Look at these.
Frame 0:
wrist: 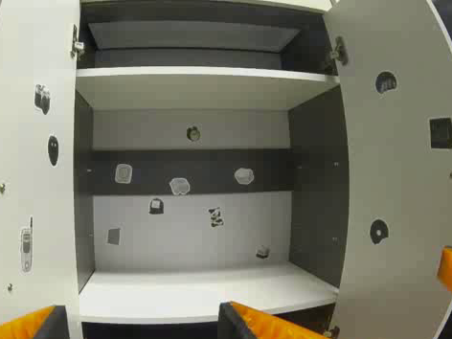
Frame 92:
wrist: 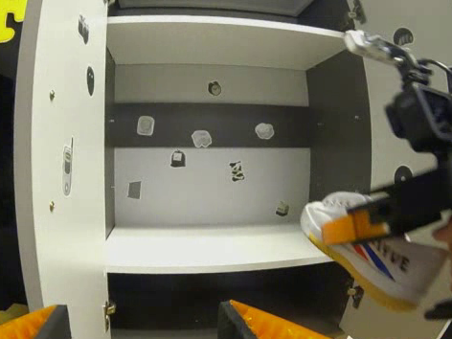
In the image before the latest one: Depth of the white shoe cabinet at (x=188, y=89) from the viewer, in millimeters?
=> About 582 millimetres
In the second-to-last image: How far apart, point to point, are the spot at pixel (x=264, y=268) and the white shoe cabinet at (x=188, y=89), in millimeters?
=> About 490 millimetres
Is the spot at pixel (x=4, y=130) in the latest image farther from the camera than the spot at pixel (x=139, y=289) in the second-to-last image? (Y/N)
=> Y
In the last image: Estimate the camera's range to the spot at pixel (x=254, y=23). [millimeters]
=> About 493 millimetres
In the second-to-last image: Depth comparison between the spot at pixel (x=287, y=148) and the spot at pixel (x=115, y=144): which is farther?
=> The spot at pixel (x=287, y=148)
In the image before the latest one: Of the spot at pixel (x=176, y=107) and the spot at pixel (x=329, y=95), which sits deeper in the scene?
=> The spot at pixel (x=176, y=107)
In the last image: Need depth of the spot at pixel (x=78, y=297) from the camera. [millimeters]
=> About 271 millimetres
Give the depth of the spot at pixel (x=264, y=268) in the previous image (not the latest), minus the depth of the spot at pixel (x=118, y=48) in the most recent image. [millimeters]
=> 143 millimetres
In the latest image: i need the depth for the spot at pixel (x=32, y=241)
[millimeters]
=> About 178 millimetres
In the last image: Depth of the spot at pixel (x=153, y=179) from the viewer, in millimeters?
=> About 708 millimetres
